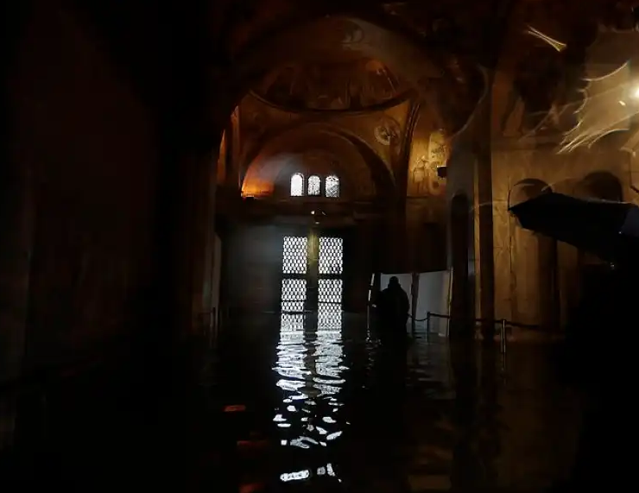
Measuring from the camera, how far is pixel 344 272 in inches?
847

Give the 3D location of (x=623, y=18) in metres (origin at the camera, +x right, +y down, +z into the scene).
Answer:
(5.34, -4.00, 8.62)

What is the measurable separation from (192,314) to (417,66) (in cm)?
730

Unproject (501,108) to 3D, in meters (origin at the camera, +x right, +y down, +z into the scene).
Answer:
(3.75, -2.85, 10.16)

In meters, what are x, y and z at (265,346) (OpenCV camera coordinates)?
(-0.99, 1.84, 9.08)

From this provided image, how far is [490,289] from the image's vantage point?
987cm

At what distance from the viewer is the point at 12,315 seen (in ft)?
10.7

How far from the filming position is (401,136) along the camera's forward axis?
61.0 feet

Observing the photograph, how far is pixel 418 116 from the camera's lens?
1734cm

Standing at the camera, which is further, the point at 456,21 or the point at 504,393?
the point at 456,21

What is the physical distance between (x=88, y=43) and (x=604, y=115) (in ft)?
30.0

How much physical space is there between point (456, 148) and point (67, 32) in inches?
344

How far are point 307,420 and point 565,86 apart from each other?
8482 millimetres

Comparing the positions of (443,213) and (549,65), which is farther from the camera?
(443,213)

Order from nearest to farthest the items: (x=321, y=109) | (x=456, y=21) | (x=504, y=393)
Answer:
1. (x=504, y=393)
2. (x=456, y=21)
3. (x=321, y=109)

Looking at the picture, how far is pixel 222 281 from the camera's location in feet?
65.6

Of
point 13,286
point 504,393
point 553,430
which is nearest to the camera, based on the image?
point 13,286

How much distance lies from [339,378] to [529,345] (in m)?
5.09

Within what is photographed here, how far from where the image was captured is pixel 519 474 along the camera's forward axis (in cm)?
300

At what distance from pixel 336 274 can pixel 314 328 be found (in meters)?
8.12

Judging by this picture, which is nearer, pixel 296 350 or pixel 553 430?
pixel 553 430

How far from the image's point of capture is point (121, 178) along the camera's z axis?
6.49 metres

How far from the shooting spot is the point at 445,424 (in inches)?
160
